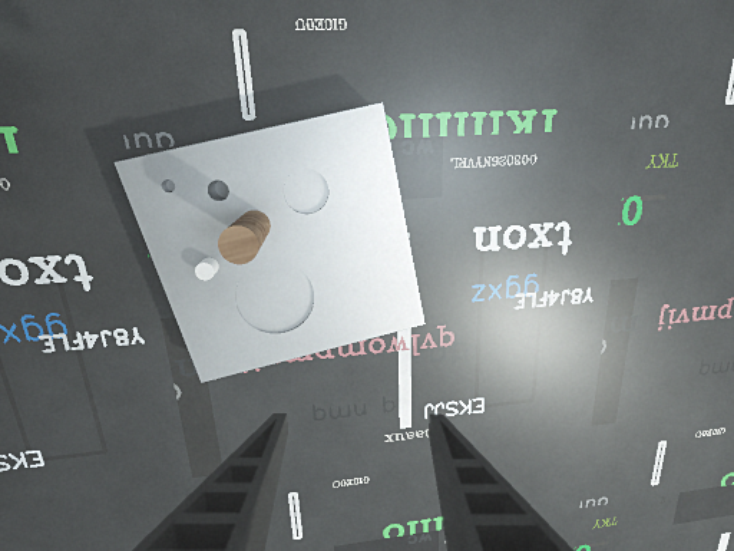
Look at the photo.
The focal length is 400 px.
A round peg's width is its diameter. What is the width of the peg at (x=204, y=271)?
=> 1.2cm
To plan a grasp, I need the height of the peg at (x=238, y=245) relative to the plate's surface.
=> 6.5cm
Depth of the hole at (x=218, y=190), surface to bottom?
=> 2.3cm
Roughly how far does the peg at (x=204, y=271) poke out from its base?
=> 1.4cm
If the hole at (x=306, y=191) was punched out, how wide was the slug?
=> 3.0cm
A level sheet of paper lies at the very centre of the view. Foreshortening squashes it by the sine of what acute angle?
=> 72 degrees
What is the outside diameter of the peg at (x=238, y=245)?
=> 2.0cm
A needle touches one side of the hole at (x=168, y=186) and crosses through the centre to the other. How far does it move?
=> 0.8cm
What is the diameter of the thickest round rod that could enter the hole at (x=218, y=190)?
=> 1.3cm
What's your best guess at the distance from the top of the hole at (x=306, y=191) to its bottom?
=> 0.4cm
